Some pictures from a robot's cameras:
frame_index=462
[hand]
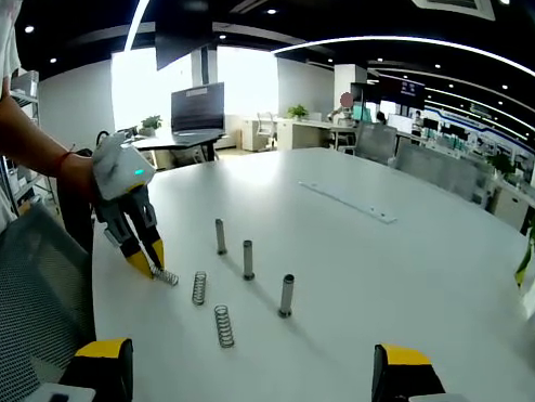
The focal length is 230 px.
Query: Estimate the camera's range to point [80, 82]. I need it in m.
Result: Looking through the camera, point [80, 82] is about 2.49 meters away.
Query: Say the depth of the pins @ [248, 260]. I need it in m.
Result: In this image, the depth of the pins @ [248, 260] is roughly 0.29 meters.
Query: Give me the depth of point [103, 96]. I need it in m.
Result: The estimated depth of point [103, 96] from the camera is 2.86 meters.
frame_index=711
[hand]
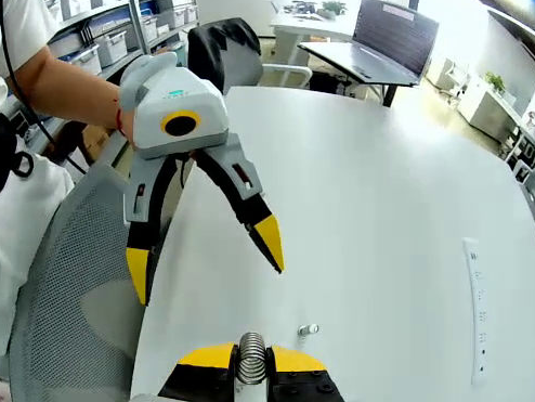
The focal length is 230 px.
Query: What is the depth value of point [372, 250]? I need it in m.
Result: Point [372, 250] is at a depth of 0.33 meters.
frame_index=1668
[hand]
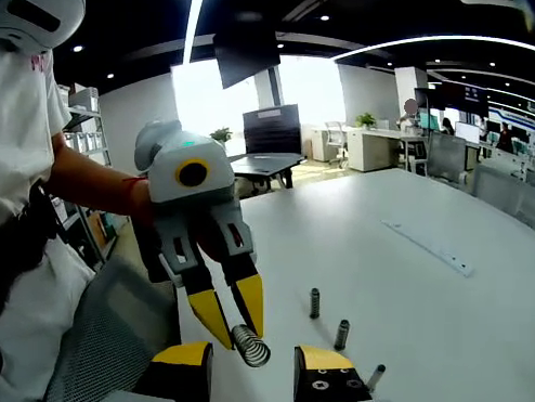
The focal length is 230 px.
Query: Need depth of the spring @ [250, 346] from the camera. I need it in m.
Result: The distance from the camera to the spring @ [250, 346] is 0.12 meters.
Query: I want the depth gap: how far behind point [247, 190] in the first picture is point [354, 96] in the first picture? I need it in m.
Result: Seen from the camera, point [354, 96] in the first picture lies further off than point [247, 190] in the first picture by about 3.02 meters.
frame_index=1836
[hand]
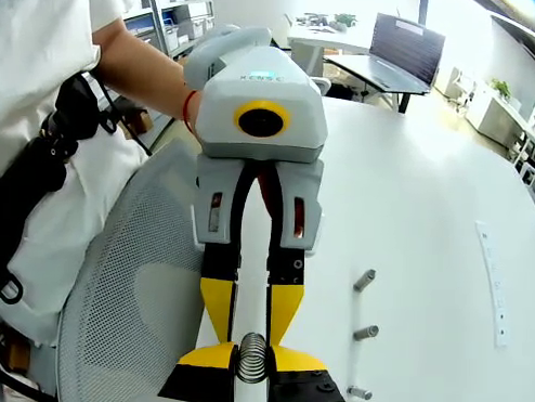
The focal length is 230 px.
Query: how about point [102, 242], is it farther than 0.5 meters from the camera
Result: no
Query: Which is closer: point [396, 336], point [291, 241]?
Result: Between point [396, 336] and point [291, 241], the lens is nearest to point [291, 241].
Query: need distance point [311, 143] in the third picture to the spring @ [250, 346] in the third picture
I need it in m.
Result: The estimated distance from the spring @ [250, 346] in the third picture to point [311, 143] in the third picture is 4.93 meters.
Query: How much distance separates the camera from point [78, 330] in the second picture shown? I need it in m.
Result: The photo places point [78, 330] in the second picture shown at a depth of 0.19 meters.
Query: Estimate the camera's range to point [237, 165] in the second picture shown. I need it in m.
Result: Looking through the camera, point [237, 165] in the second picture shown is about 0.20 meters away.
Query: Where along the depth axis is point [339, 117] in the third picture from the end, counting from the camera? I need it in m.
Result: In camera coordinates, point [339, 117] in the third picture from the end has a depth of 0.54 meters.
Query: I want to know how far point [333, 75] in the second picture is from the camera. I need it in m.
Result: The distance from the camera to point [333, 75] in the second picture is 2.13 meters.
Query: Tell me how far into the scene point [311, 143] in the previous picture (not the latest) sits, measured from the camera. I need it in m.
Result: The camera sees point [311, 143] in the previous picture (not the latest) at a depth of 4.77 meters.
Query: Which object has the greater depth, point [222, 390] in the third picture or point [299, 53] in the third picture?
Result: Between point [222, 390] in the third picture and point [299, 53] in the third picture, the more distant from the lens is point [299, 53] in the third picture.
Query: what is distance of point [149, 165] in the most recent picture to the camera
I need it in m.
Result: The distance from the camera to point [149, 165] in the most recent picture comes out to 0.29 meters.
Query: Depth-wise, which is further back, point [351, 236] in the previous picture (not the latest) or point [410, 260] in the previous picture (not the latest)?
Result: Between point [351, 236] in the previous picture (not the latest) and point [410, 260] in the previous picture (not the latest), the object deeper in the scene is point [351, 236] in the previous picture (not the latest).
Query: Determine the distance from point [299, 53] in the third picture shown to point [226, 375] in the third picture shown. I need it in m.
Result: Going straight from point [299, 53] in the third picture shown to point [226, 375] in the third picture shown covers 5.30 meters.
